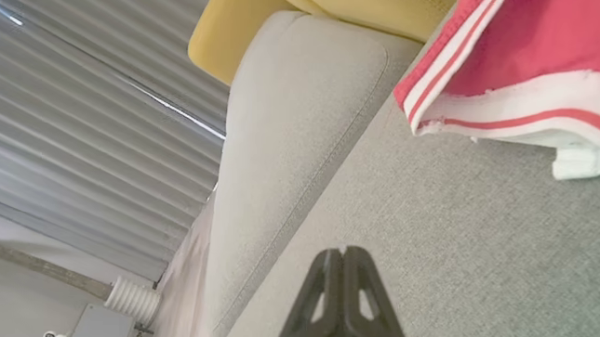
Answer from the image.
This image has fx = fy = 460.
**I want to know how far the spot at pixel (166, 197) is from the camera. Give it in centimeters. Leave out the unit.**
410.9

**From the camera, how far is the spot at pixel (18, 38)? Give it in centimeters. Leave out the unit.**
356.1

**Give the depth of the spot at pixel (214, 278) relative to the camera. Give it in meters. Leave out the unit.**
0.753

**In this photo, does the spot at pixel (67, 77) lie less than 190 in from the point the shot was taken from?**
Yes

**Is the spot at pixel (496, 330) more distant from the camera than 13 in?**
No

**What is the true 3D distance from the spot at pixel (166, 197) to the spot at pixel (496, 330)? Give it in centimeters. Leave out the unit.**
413.7

